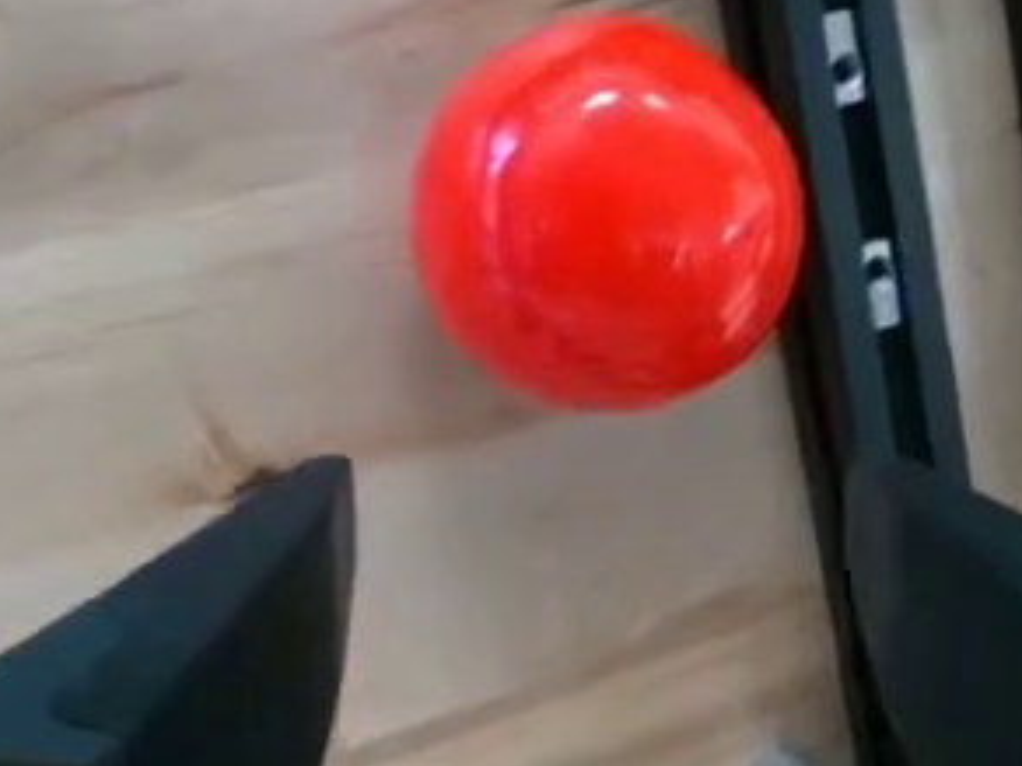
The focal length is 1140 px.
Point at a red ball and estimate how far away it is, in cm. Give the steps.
Position in the image: (607, 236)
Edges: (607, 15), (607, 407)
Size in the image = 407 - 15 = 392 px
Real size ≈ 5.4 cm
Depth = focal length * real size / size in the image = 1140 * 5.4 / 392 = 15.7 cm
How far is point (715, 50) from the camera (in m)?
0.191
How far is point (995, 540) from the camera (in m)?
0.084
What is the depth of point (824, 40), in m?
0.176
